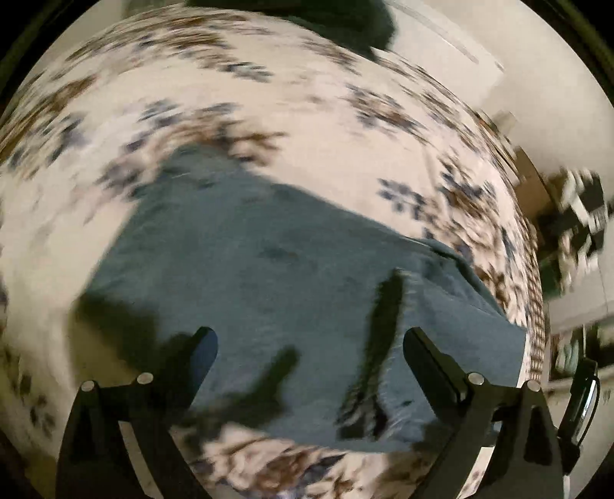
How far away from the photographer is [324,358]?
17.0 cm

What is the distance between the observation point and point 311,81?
14.36 inches

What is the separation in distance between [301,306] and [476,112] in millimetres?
1813

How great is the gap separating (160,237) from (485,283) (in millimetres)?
436

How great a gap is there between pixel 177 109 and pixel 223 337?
0.302 metres

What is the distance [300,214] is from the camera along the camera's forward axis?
0.208m

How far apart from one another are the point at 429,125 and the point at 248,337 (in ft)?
2.031

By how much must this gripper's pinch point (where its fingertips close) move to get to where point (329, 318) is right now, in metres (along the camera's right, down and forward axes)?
(0.016, 0.012, 0.052)

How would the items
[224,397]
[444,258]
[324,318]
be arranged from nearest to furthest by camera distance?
[224,397]
[324,318]
[444,258]

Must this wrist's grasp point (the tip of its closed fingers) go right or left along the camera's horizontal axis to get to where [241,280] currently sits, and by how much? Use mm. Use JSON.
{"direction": "left", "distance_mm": 51}

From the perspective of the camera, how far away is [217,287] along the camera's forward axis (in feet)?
0.529

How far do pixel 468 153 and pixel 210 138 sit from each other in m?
0.659

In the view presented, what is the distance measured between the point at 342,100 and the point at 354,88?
0.096 meters

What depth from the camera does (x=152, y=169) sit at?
19.5 centimetres

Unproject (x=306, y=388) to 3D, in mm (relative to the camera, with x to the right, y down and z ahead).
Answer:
(-3, 97, 158)

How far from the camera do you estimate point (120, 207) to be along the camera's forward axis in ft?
0.554

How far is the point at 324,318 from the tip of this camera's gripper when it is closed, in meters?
0.053

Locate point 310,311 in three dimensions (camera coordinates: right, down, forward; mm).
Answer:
(1, 40, 179)

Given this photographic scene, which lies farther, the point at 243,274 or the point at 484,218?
the point at 484,218

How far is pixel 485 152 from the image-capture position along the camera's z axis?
2.052 ft

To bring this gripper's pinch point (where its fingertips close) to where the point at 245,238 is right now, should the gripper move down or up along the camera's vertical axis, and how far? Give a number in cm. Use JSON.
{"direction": "up", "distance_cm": 5.2}

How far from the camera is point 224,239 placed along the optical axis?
17.6cm

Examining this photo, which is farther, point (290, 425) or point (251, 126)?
point (251, 126)

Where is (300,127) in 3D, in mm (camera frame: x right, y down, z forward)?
(-13, -186, 294)

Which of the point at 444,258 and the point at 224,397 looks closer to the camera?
the point at 224,397

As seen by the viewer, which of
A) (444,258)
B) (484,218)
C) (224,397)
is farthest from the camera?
(484,218)

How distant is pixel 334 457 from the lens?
149 millimetres
